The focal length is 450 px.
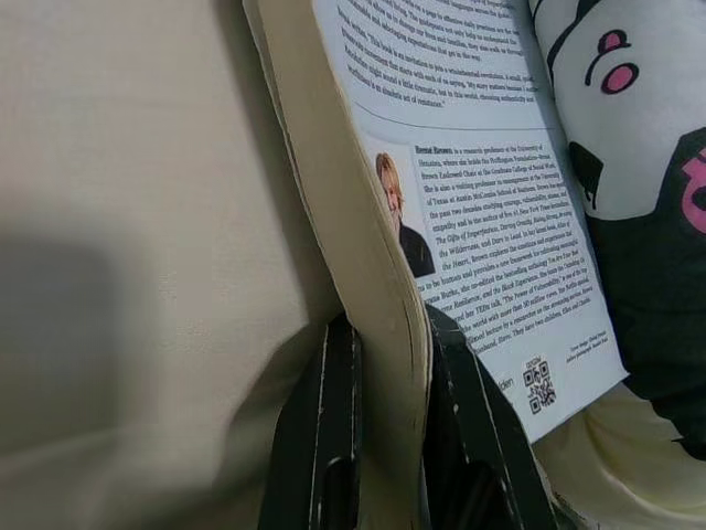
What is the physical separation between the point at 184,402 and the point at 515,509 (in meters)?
0.061

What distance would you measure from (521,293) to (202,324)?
0.289 ft

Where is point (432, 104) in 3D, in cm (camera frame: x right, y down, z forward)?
(2.2, -4.4, 12.6)

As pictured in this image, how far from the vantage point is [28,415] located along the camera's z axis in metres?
0.073

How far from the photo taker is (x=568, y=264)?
0.140 meters

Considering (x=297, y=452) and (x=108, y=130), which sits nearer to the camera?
(x=297, y=452)

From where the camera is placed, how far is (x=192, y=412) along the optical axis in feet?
0.283

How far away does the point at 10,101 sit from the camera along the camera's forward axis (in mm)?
81

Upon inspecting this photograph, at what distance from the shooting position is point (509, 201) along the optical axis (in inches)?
5.33

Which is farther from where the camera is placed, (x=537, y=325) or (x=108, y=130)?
(x=537, y=325)

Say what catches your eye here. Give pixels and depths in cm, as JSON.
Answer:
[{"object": "page block", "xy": [364, 255], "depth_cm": 8.3}]

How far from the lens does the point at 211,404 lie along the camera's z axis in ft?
0.290

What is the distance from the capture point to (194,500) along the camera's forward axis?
8.4 centimetres

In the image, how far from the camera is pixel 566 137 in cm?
16.5

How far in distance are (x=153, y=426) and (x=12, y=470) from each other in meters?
0.021

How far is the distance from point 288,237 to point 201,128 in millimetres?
31

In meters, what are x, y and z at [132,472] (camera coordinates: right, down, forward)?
(-0.040, 0.038, 0.080)

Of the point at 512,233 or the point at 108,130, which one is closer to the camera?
the point at 108,130
